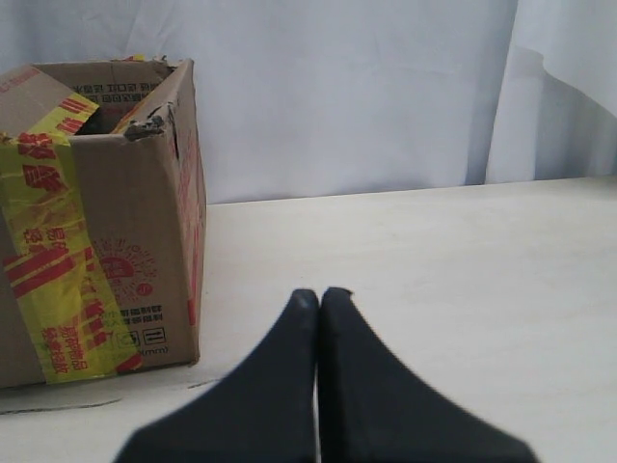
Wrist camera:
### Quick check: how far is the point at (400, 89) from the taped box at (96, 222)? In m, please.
0.45 metres

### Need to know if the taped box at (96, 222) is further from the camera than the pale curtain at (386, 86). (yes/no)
no

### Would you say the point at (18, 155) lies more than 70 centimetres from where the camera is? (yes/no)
no

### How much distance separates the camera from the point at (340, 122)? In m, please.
0.65 metres

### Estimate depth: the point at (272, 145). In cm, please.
64 centimetres

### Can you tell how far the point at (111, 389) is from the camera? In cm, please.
35 centimetres

